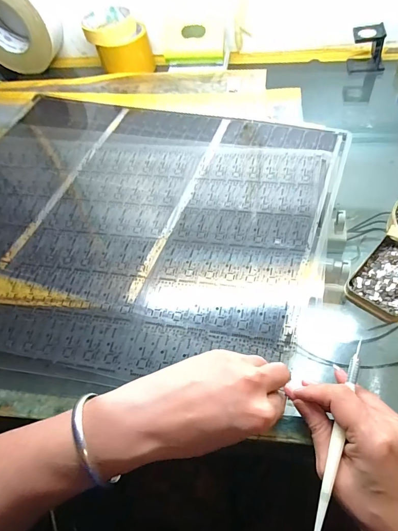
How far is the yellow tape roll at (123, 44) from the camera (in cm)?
55.4
